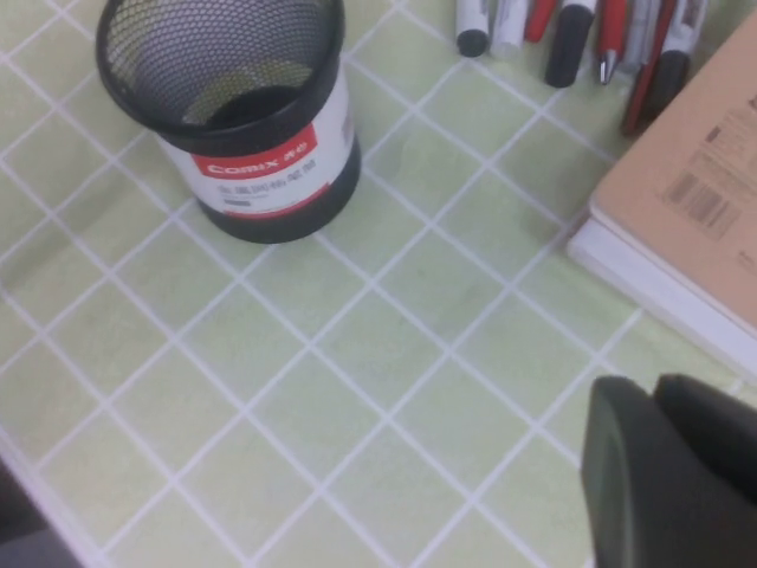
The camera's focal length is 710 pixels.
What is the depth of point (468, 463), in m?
0.294
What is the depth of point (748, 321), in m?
0.276
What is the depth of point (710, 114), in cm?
30.0
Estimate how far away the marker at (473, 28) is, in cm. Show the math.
True span ≈ 1.5 cm
Edge pixels: (457, 28), (487, 28)
Apparent span = 487 − 457 = 30 px
Depth = focal length × true span / apparent span = 710 × 1.5 / 30 = 35.5 cm
